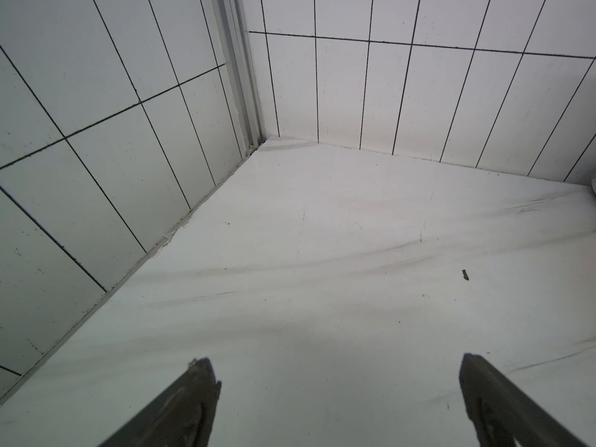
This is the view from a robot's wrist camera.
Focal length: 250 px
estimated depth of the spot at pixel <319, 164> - 372 mm
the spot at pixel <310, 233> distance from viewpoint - 271 mm
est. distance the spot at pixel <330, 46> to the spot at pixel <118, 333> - 381 mm
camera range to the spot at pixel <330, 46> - 344 mm
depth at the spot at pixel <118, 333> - 213 mm
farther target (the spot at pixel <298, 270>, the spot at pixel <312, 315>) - the spot at pixel <298, 270>
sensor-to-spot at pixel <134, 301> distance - 232 mm
